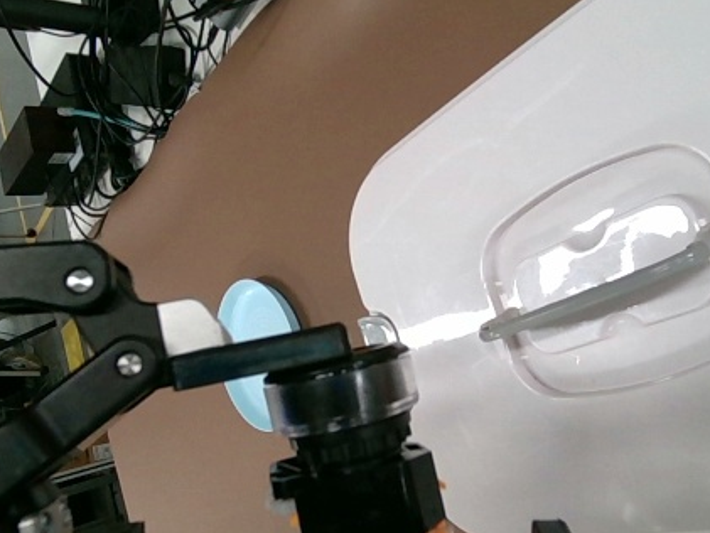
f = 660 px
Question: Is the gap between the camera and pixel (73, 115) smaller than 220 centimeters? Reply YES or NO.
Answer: YES

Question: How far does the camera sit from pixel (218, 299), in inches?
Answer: 34.7 inches

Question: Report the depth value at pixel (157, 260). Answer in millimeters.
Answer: 1016 millimeters

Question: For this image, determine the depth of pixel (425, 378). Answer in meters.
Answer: 0.377 meters

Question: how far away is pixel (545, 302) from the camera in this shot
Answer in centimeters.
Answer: 31.4 centimeters

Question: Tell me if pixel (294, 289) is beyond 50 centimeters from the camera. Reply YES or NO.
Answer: YES

